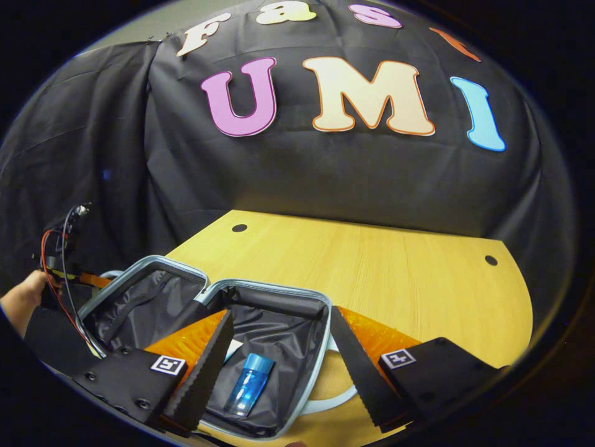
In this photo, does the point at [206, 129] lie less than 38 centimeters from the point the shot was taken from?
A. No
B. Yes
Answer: A.
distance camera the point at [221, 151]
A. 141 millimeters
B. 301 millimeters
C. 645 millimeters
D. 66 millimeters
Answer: C.
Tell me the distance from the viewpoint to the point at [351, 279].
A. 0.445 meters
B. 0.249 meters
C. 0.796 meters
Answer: A.
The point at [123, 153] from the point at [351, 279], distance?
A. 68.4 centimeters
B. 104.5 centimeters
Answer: B.
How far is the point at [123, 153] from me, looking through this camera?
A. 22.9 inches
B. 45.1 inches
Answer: A.
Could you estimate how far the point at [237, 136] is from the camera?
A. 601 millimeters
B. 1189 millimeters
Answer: A.
